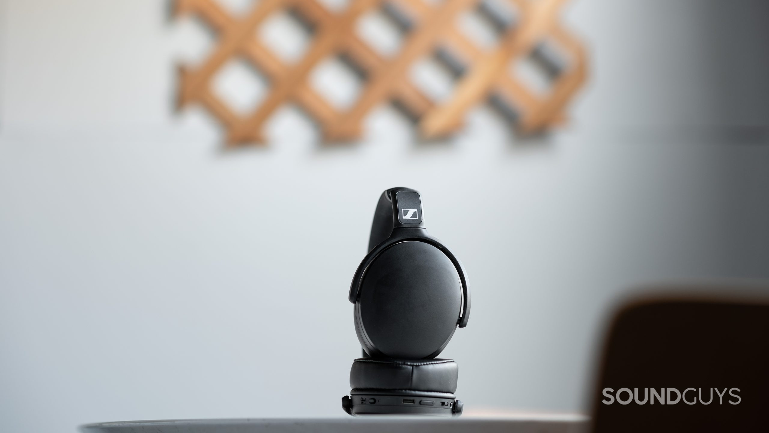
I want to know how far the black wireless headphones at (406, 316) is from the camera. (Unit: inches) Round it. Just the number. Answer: 29
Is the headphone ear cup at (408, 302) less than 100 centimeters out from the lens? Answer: yes
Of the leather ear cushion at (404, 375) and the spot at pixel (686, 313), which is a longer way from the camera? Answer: leather ear cushion at (404, 375)
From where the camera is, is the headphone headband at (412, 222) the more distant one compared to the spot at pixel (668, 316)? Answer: yes
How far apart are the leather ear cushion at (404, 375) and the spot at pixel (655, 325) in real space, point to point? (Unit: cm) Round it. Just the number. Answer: 26
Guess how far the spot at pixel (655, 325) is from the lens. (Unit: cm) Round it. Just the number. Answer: 50
